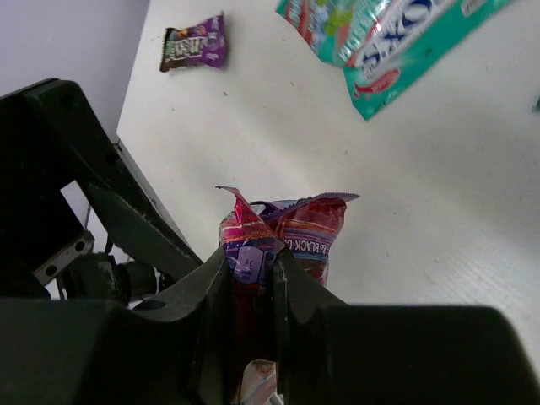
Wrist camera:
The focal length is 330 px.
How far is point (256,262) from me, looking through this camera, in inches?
It's 4.4 in away.
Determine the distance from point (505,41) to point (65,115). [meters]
0.262 m
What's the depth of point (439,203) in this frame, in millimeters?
About 244 mm from the camera.
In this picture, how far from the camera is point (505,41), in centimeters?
Roughly 21.0 cm from the viewpoint.
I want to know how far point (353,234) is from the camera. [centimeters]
It's 29.5 cm away.
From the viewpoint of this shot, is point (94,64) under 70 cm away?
yes
